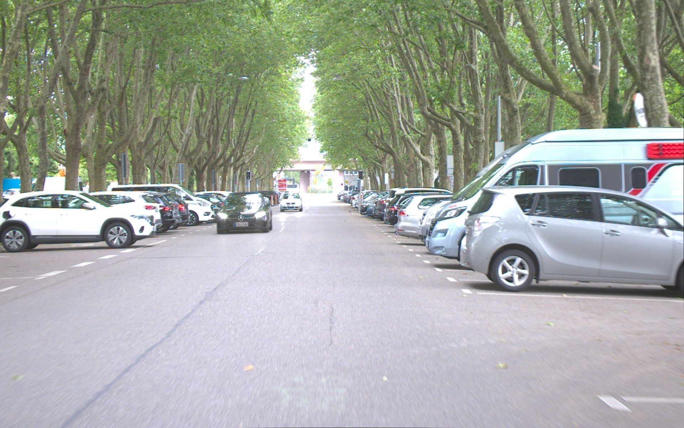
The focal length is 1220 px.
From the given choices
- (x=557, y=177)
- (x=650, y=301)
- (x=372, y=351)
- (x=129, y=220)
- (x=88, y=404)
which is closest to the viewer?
(x=88, y=404)

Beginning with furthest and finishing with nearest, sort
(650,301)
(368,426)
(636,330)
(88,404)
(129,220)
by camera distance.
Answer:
(129,220)
(650,301)
(636,330)
(88,404)
(368,426)

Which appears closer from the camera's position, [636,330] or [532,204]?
[636,330]

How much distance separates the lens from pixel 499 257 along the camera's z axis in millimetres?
18137

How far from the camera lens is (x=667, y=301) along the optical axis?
1774cm

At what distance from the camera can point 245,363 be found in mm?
10724

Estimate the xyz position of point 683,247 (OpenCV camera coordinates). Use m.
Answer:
(5.08, 0.56, 18.02)

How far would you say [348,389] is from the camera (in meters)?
9.45

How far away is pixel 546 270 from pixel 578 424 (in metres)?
10.2

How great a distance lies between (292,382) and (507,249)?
884 centimetres

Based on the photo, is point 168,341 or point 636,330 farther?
point 636,330

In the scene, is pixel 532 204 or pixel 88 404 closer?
pixel 88 404

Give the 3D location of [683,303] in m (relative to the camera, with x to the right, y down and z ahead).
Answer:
(4.96, 1.34, 17.65)

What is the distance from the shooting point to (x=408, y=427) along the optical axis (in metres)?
8.04

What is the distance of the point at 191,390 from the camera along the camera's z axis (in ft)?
31.1

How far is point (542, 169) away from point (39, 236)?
15.4 meters

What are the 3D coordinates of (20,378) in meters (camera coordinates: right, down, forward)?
(-2.66, 1.39, 10.15)

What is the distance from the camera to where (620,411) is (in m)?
8.70

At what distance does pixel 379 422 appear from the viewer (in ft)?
26.8

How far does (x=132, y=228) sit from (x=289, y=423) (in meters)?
25.1

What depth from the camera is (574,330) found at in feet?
45.0

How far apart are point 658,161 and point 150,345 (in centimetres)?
1346

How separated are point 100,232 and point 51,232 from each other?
1.30 meters
